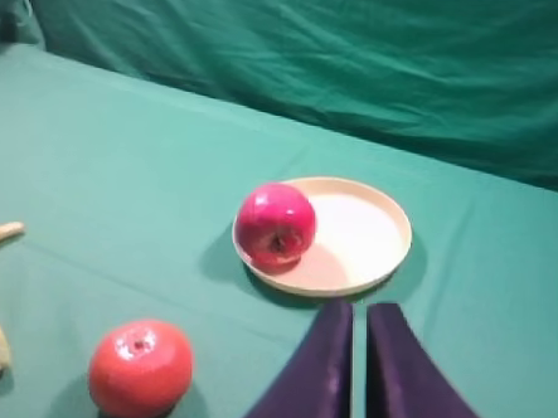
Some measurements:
The estimated width of the shiny dark-red round apple seen at 277,224 is 6.0 centimetres.
The orange-red round fruit seen at 140,369 has a depth from the camera of 44.5 centimetres.
The camera is separated from the flat round pale-yellow plate seen at 363,239 by 64.2 centimetres.
